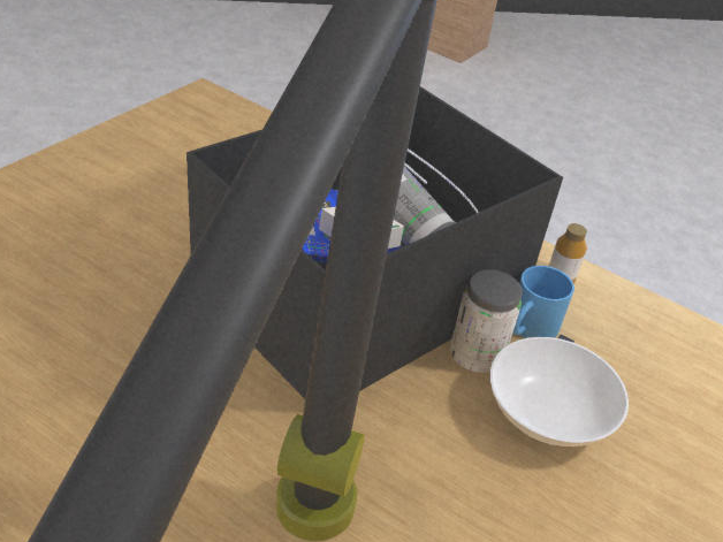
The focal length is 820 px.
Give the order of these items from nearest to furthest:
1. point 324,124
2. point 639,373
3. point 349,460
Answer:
point 324,124
point 349,460
point 639,373

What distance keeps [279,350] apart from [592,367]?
0.420 metres

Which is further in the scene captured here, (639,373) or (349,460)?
(639,373)

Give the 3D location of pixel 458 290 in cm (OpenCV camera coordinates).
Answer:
(13.0, 2.6, 109.0)

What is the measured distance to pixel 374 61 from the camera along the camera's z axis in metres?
0.518

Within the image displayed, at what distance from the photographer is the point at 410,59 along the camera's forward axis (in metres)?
0.631

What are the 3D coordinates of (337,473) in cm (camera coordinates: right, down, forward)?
(-2.4, 20.5, 82.3)

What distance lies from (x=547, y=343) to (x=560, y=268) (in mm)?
190

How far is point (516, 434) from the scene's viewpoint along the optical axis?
40.74 inches

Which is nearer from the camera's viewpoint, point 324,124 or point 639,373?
point 324,124

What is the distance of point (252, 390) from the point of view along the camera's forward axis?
104.8 centimetres

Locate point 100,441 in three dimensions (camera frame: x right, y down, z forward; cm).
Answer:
(-11.7, 7.7, 37.3)

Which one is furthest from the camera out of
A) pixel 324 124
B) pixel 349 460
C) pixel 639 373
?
pixel 639 373

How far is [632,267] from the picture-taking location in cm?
268.9

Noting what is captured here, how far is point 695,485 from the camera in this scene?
1000 millimetres

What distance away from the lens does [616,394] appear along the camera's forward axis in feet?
3.456

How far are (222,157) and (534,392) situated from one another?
0.520 meters

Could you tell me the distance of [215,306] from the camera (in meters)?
0.409

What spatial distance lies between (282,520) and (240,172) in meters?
0.536

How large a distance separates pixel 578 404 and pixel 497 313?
17.4 cm

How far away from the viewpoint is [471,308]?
1.050m
